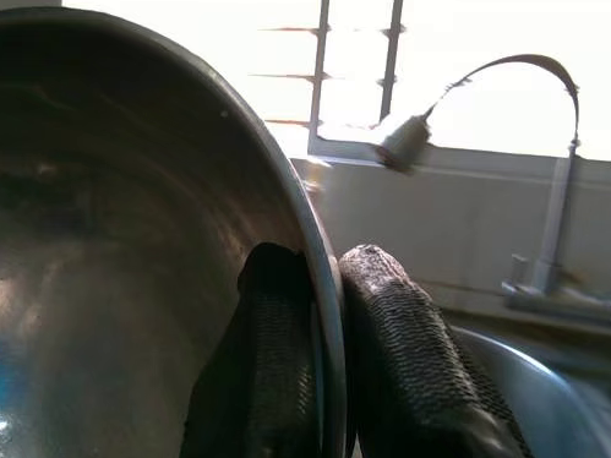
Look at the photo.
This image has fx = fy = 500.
depth to point 119,213 - 5.0 inches
viewer distance to point 584,456 - 17.1 inches
point 27,283 camera distance - 5.2 inches
point 316,317 distance from point 119,213 - 3.0 inches
